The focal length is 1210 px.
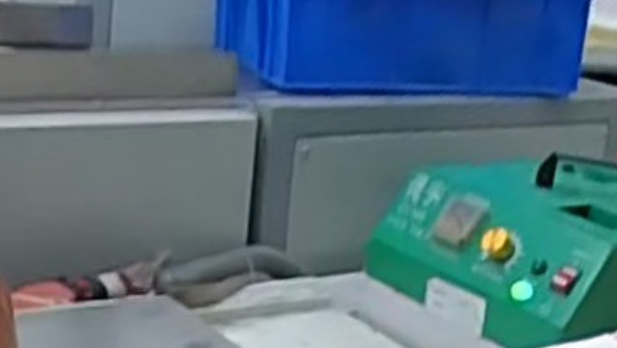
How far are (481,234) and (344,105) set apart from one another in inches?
13.29

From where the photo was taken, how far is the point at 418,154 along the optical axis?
1568mm

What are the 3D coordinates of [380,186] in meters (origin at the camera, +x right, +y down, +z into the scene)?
(0.091, 0.016, 1.517)

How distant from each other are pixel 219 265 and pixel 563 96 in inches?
27.39

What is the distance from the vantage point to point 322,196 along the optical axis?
1.474 metres

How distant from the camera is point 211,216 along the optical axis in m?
1.308

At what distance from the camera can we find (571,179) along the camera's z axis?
1.414 m

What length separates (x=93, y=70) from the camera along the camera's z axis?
139.3 centimetres

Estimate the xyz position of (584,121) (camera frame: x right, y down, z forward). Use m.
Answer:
(0.401, -0.076, 1.738)

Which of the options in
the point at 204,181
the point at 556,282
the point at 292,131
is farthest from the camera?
the point at 292,131

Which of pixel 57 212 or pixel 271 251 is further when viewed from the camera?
pixel 271 251

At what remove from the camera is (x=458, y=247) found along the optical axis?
1.266 metres

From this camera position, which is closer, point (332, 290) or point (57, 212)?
point (57, 212)

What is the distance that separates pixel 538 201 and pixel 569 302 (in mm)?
197

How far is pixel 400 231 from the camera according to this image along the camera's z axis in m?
1.322

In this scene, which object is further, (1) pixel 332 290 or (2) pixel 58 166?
(1) pixel 332 290

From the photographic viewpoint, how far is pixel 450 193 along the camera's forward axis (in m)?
1.319

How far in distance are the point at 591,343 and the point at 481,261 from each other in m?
0.294

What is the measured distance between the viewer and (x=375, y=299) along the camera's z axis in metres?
1.364

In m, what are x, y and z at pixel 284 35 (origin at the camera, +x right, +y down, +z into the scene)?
(-0.032, -0.186, 1.630)

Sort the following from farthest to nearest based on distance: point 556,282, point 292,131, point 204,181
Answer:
point 292,131
point 204,181
point 556,282

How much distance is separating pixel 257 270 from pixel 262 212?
0.276 feet

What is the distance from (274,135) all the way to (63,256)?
318mm
